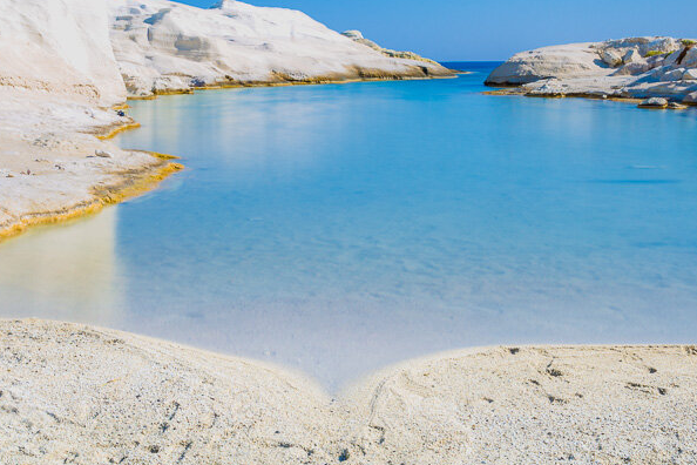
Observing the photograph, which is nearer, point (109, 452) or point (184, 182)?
point (109, 452)

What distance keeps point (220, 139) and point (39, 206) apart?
31.4 ft

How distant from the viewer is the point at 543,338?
4742 mm

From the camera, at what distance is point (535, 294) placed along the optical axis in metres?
5.72

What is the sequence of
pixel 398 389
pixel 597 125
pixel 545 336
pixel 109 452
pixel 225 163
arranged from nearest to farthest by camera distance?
pixel 109 452, pixel 398 389, pixel 545 336, pixel 225 163, pixel 597 125

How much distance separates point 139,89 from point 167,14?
1246 centimetres

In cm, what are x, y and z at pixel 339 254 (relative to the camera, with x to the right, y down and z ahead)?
(-9, 21, 699)

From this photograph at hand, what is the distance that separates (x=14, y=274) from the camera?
607 centimetres

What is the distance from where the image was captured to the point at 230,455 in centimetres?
307

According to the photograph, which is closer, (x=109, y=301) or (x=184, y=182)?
(x=109, y=301)

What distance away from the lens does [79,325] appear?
4.68 m

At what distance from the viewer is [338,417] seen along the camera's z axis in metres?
3.53

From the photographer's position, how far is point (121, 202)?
9.10m

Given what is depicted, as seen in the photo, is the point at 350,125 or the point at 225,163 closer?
the point at 225,163

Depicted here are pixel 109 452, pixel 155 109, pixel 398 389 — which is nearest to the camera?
pixel 109 452

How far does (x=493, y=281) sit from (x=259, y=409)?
307 cm

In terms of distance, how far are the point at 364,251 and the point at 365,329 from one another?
2195 mm

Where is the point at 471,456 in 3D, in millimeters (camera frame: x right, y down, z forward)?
(523, 954, 3073)

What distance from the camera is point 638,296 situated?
18.5 ft

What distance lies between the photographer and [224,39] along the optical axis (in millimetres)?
45222

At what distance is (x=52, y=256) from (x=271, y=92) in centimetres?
3355

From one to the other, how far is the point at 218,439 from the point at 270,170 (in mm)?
9595

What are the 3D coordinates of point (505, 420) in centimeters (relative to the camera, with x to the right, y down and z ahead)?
(74, 89, 341)
